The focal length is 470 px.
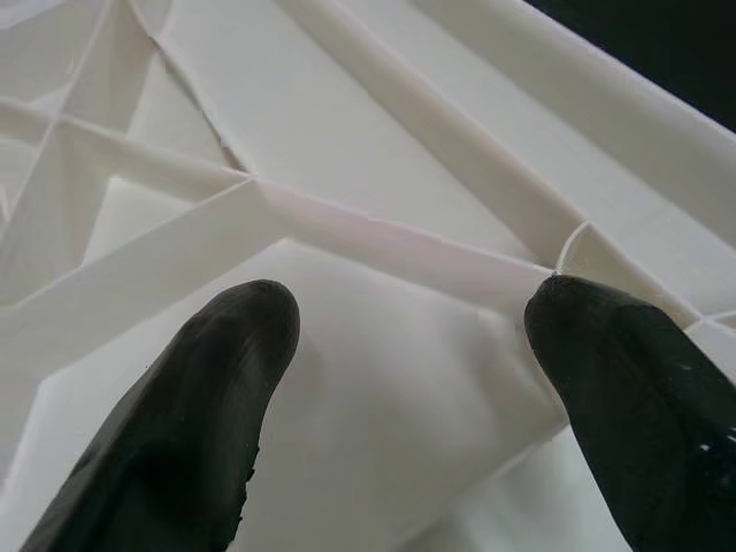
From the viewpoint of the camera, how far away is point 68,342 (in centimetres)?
12.6

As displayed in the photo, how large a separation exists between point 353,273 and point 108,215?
0.083 meters

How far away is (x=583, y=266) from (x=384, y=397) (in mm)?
62

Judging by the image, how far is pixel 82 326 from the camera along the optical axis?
0.126 metres

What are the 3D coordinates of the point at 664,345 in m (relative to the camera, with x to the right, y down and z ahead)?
(0.041, 0.010, 0.064)

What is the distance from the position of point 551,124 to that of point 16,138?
0.178m

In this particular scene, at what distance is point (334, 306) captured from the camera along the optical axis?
5.01 inches

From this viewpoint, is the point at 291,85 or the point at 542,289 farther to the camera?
the point at 291,85

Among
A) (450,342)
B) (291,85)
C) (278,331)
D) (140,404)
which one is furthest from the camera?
(291,85)

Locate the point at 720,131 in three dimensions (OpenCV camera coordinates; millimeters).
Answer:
(89, -37, 117)

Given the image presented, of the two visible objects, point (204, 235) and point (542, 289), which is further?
point (204, 235)

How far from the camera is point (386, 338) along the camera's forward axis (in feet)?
0.400

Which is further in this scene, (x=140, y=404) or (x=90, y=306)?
(x=90, y=306)

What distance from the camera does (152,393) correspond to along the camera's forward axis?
62 millimetres

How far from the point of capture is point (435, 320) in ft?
0.408

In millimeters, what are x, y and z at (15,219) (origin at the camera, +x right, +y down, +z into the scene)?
(-105, -17, 136)

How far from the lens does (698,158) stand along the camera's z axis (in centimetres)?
12.0

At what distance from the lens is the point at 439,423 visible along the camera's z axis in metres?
0.110

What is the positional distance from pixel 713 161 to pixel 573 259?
43 mm

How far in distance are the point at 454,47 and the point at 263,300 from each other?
0.416 feet

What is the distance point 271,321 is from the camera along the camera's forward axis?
85 mm

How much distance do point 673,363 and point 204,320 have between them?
7.0 centimetres

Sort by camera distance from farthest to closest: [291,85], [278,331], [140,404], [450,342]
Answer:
1. [291,85]
2. [450,342]
3. [278,331]
4. [140,404]
